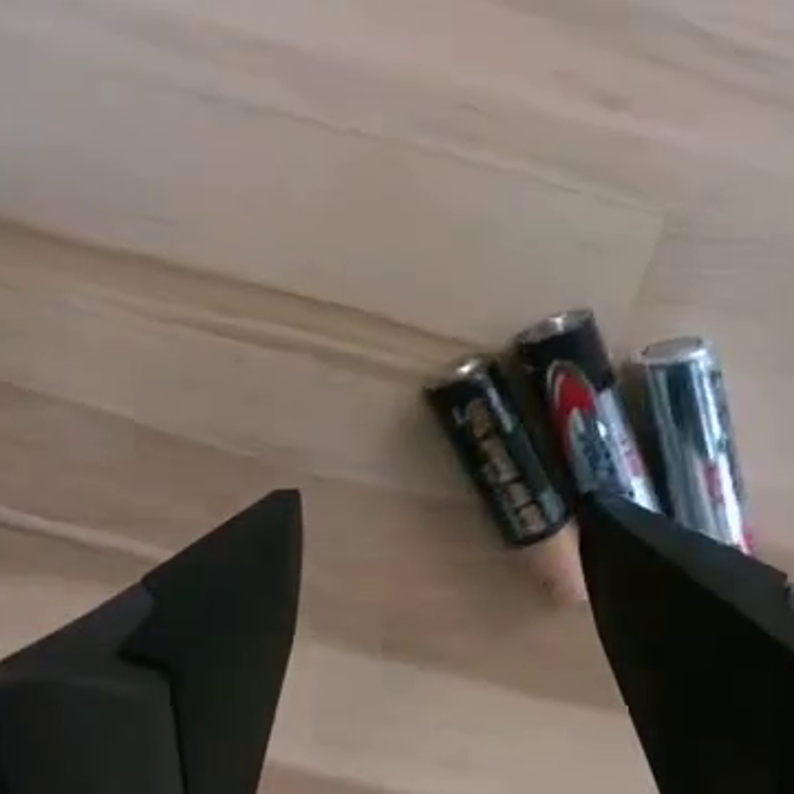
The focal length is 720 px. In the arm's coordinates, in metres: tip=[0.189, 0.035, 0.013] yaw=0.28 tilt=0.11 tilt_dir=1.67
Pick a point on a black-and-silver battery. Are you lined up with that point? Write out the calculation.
Black-and-silver battery: pixel (561, 349)
Going straight down, the gripper lands at: (436, 462)
Gap right in the image ≈ 0.021 m
Gap up in the image ≈ 0.023 m
Image right, in the arm's axes = (cos(yaw), sin(yaw)) = (cos(0.28), sin(0.28)) = (0.961, 0.276)
Image up, in the arm's axes = (-sin(yaw), cos(yaw)) = (-0.276, 0.961)
Move = gap right × image right + gap up × image up = 0.021 × (0.961, 0.276) + 0.023 × (-0.276, 0.961) = (0.014, 0.028) m
New position = tip + move = (0.189, 0.035) + (0.014, 0.028) = (0.203, 0.063) m
Length of the move = √(0.014² + 0.028²) = 0.031 m
Lined up (within 0.02 m)? 0.031 ≥ 0.02, so no
